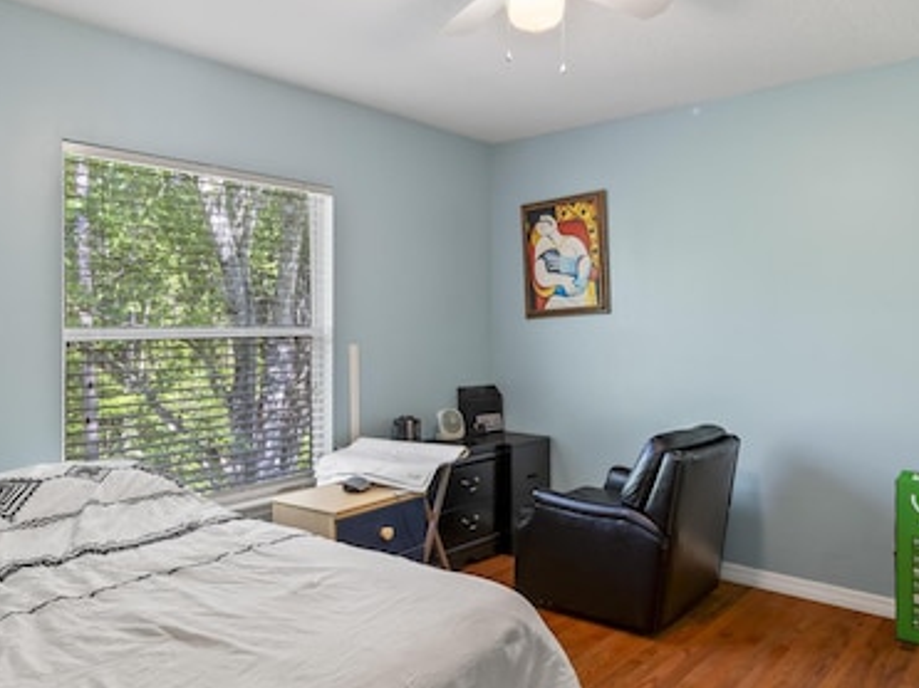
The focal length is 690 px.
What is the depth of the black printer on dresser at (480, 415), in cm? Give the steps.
Opposite edges: (480, 384), (480, 438)
True span: about 34.6 cm
Span in the image = 438 - 384 = 54 px
Depth = focal length * true span / span in the image = 690 * 34.6 / 54 = 442.1 cm
